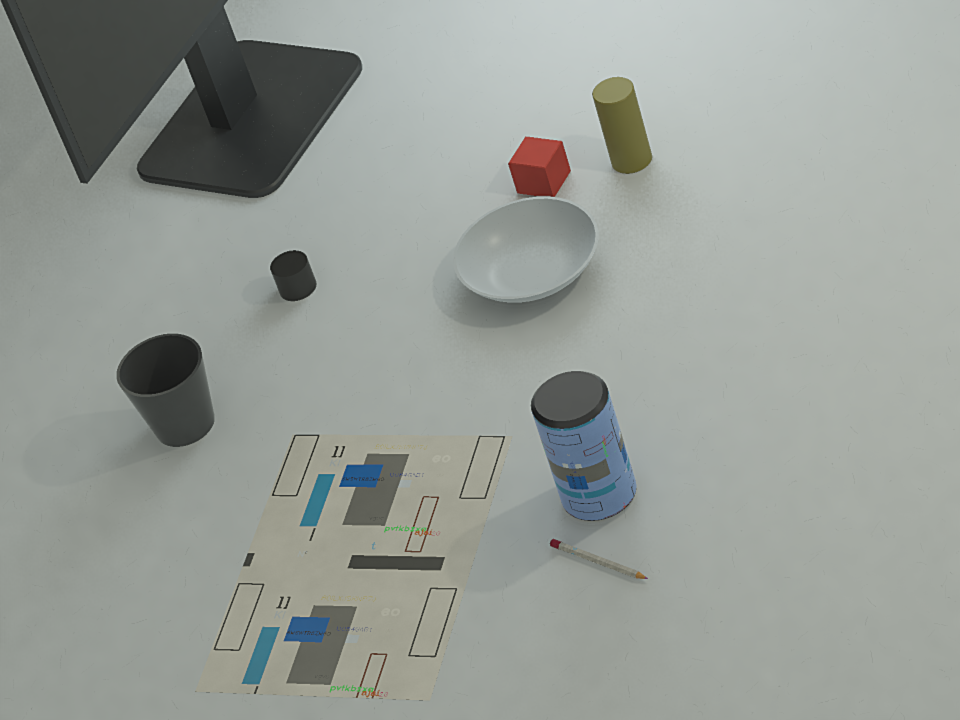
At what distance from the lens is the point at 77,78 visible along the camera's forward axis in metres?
2.815

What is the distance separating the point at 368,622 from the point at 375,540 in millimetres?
94

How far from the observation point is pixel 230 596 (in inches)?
102.86

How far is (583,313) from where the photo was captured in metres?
2.762

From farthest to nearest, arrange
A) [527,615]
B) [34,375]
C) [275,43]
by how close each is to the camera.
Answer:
[275,43], [34,375], [527,615]

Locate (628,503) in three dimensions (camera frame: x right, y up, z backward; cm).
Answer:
(12.6, -12.1, -256.9)

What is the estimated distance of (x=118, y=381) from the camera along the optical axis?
107.48 inches

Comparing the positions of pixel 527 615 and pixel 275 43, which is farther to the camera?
pixel 275 43

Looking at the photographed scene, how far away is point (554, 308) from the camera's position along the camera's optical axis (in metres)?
2.776

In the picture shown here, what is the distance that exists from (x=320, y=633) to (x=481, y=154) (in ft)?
1.994

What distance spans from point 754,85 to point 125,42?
0.606m

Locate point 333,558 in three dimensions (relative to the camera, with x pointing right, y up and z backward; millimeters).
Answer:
(-126, -171, -2615)

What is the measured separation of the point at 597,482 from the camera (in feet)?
8.318

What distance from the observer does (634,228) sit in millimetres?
2829

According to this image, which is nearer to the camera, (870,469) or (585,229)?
(870,469)

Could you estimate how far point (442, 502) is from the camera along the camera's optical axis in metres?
2.632

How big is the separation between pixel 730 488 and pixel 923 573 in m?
0.198
